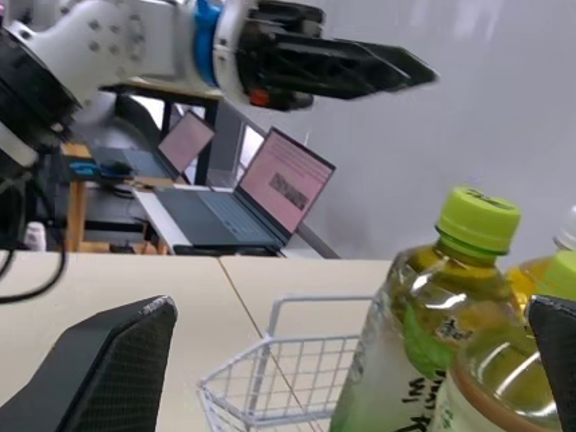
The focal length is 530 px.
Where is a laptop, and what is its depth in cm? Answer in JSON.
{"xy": [260, 215], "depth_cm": 121.8}
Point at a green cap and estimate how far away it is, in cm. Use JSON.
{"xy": [482, 222], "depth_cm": 20.3}
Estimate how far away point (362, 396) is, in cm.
24.1
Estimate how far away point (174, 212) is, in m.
1.15
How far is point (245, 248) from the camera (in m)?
1.09
